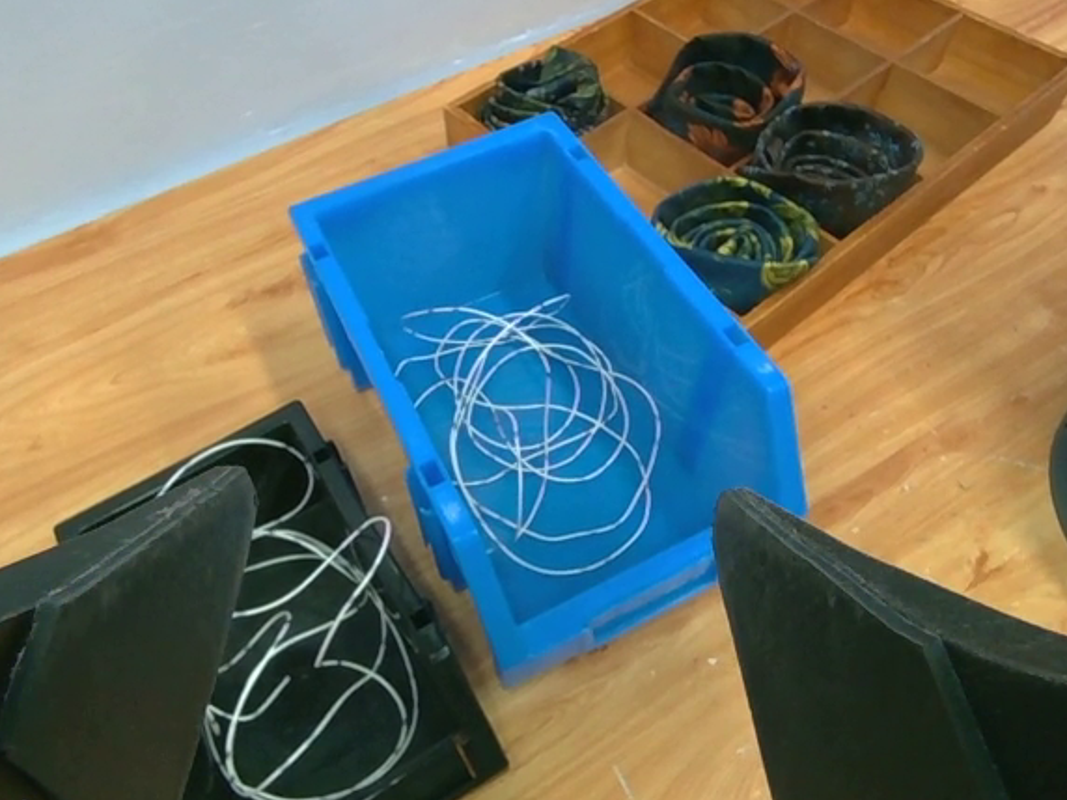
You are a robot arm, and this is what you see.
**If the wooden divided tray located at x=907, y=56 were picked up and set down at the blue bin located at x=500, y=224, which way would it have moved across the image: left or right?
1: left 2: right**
1

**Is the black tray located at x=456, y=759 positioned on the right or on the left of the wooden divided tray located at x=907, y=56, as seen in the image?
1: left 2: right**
1

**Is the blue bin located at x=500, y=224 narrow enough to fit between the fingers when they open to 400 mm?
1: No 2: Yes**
2

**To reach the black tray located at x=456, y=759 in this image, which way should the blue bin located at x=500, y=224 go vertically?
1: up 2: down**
2

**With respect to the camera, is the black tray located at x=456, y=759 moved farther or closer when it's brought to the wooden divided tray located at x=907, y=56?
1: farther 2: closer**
1

